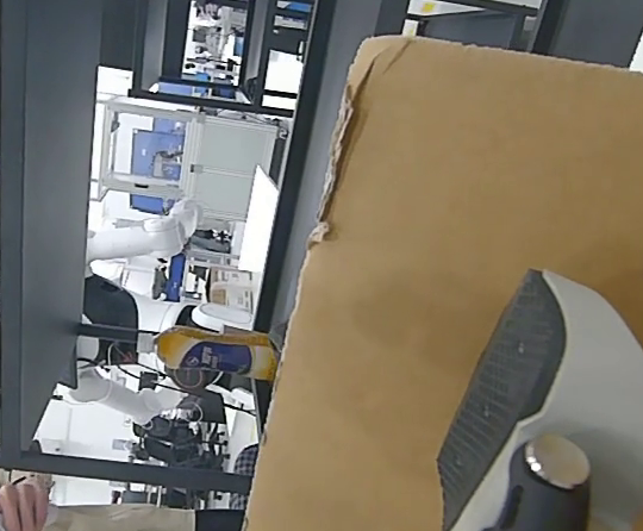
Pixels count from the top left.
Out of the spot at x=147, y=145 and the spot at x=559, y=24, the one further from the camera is the spot at x=147, y=145.
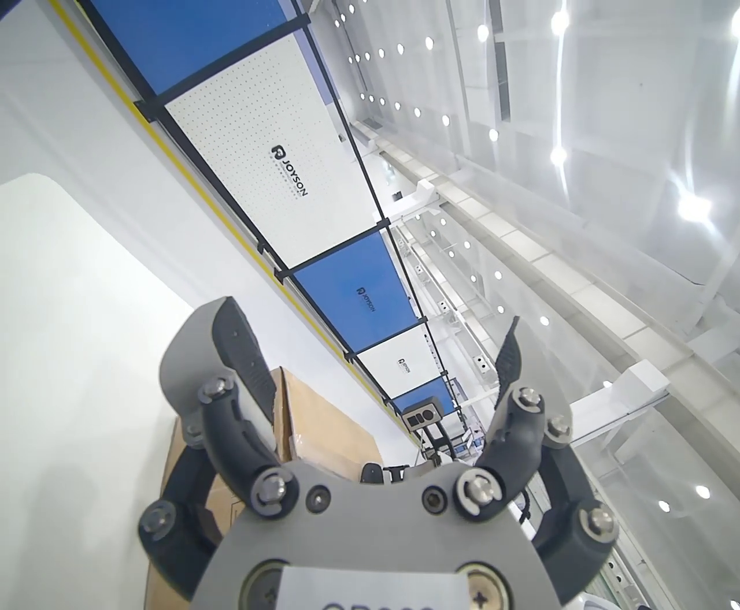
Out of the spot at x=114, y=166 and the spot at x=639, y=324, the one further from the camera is the spot at x=639, y=324.
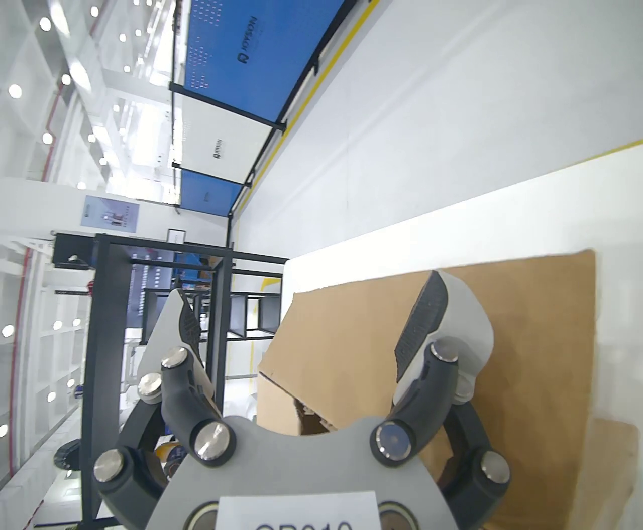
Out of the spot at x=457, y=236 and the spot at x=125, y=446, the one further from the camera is the spot at x=457, y=236.
